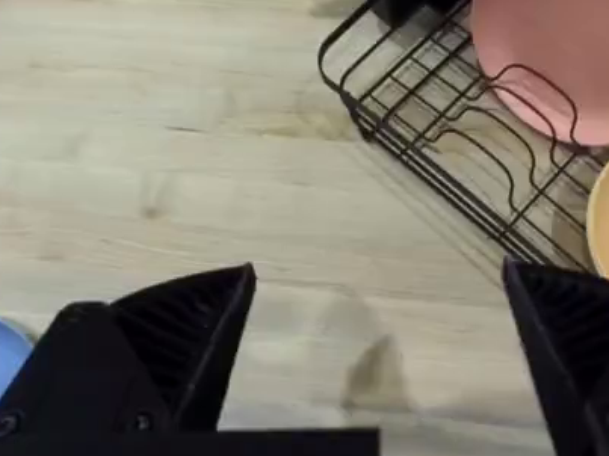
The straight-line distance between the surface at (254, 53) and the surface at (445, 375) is 348 mm.
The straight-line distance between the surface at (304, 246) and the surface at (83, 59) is 300 mm.
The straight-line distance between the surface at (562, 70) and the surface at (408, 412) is 300 mm.
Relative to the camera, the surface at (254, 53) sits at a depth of 545 mm.
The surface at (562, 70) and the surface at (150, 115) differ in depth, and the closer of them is the surface at (562, 70).
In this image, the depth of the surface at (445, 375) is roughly 426 mm.
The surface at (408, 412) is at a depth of 422 mm.
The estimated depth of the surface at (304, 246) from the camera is 477 mm.
